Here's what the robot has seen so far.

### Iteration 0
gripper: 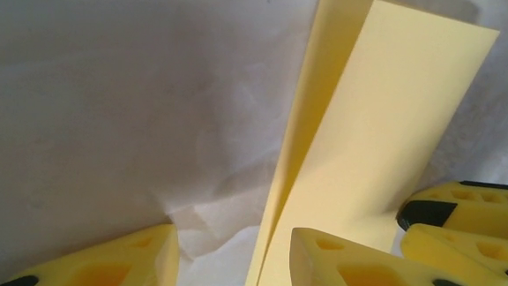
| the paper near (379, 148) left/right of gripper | right |

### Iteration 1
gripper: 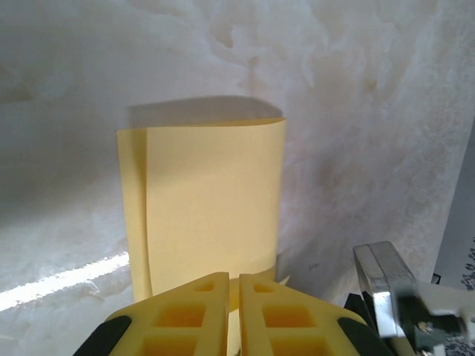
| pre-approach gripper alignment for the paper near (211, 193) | left 1.1 cm, up 0.5 cm |

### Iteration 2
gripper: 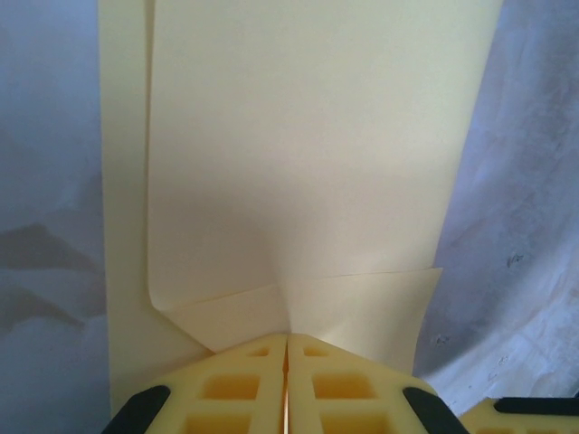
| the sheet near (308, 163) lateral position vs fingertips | right 0.5 cm |

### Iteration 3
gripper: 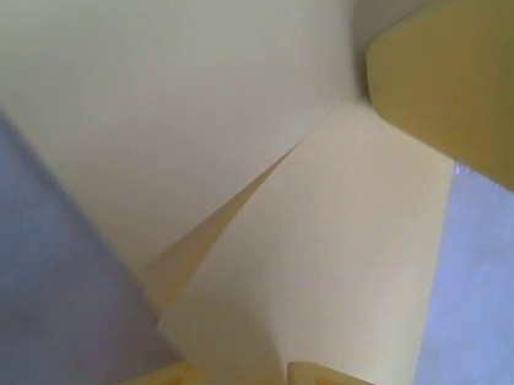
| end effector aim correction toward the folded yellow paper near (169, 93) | left 1.4 cm, up 5.3 cm |
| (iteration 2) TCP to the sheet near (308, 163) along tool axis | 0.7 cm |
